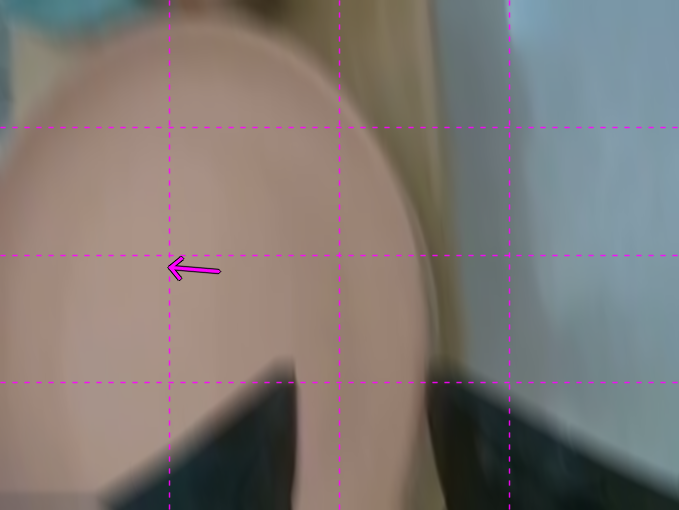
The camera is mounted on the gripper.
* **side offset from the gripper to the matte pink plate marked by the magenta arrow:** Left: 6.4 cm
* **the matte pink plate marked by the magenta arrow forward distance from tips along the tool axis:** 8.6 cm
